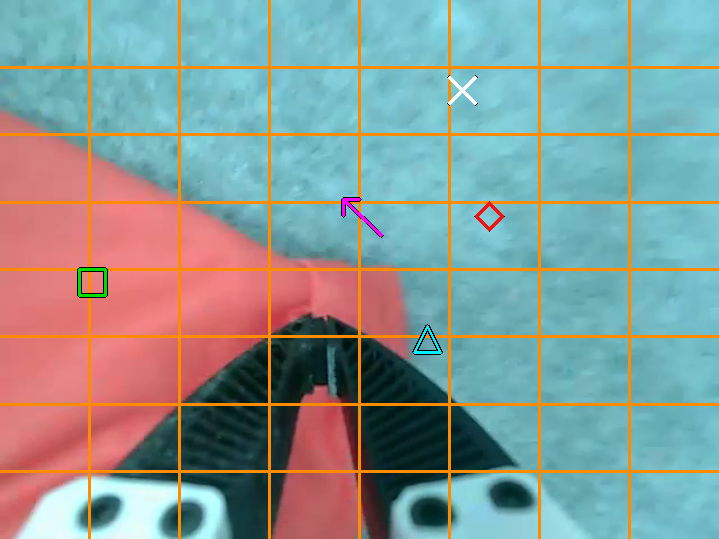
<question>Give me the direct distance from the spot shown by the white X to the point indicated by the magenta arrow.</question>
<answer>Roughly 56mm.</answer>
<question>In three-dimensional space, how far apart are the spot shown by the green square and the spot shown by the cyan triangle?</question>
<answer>My estimate is 110mm.</answer>
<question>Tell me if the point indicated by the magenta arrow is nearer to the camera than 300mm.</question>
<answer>yes</answer>
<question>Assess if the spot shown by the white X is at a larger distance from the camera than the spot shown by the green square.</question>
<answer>yes</answer>
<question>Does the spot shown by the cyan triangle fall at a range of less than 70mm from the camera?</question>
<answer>no</answer>
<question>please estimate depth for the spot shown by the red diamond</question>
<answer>It's about 182mm away.</answer>
